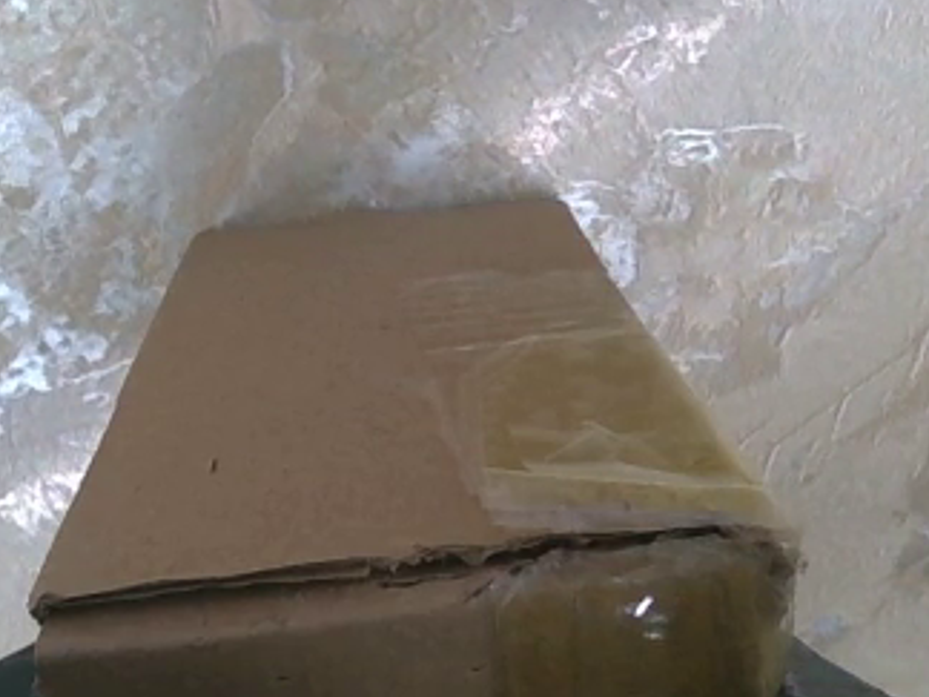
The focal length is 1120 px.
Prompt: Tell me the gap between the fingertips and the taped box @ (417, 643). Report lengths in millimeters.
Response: 59 mm

